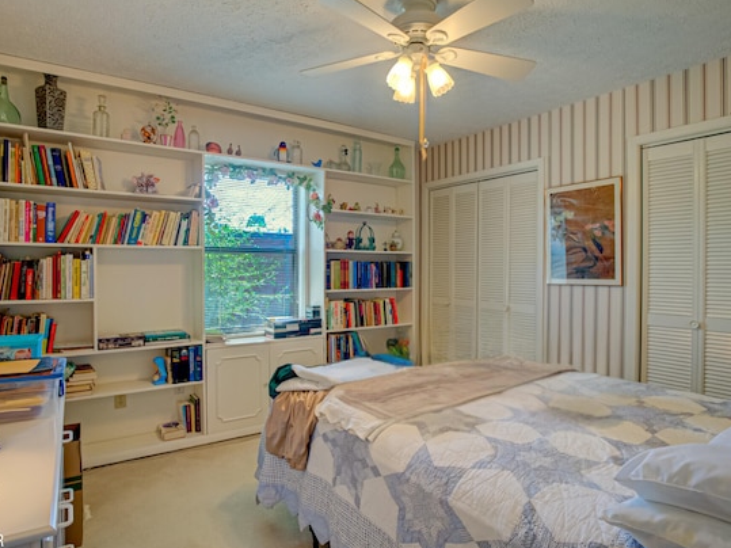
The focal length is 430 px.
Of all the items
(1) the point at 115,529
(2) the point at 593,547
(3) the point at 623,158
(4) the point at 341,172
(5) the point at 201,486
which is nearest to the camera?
(2) the point at 593,547

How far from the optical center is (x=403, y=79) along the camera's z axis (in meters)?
1.95

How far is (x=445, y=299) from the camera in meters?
4.42

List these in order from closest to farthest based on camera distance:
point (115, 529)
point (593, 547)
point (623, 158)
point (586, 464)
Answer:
point (593, 547), point (586, 464), point (115, 529), point (623, 158)

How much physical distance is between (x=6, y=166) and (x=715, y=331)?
14.4 ft

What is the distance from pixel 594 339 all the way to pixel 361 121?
2.54 metres

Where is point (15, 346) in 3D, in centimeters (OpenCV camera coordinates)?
(-155, 32, 181)

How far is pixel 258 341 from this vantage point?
3.36 m

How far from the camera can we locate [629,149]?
3.08 m

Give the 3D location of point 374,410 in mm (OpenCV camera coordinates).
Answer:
(34, 543, 1718)

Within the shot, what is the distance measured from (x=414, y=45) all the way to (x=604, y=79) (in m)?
1.71

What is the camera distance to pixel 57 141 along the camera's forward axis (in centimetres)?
270

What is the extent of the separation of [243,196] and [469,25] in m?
2.33

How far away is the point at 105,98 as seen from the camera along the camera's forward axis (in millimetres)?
2830

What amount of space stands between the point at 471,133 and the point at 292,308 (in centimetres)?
233

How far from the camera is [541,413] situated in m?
1.77

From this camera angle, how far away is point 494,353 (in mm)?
3982

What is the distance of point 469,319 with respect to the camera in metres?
4.19

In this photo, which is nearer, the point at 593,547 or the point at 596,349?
the point at 593,547

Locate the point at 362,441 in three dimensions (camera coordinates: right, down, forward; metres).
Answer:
(-0.01, 0.62, 1.58)

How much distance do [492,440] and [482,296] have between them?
107 inches

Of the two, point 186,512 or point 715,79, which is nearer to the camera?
point 186,512

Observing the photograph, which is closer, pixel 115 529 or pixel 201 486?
pixel 115 529
